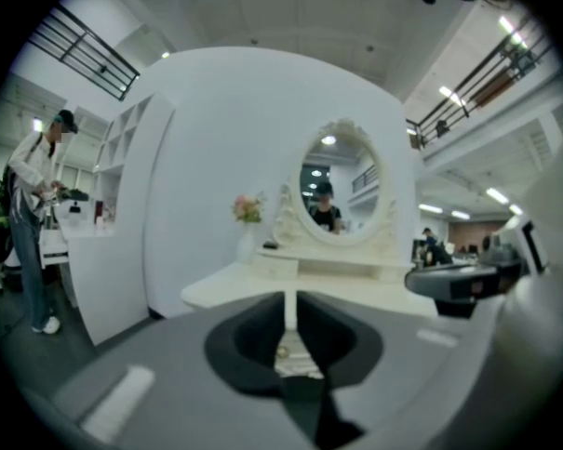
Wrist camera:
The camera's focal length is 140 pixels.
the surface at (320, 229) / the surface at (291, 113) distance: 28.2 inches
estimated depth of the surface at (320, 229): 25.6 inches
the surface at (212, 255) depth from viewpoint: 30.5 inches
depth at the surface at (343, 289): 17.4 inches
the surface at (291, 113) range from camera: 28.4 inches
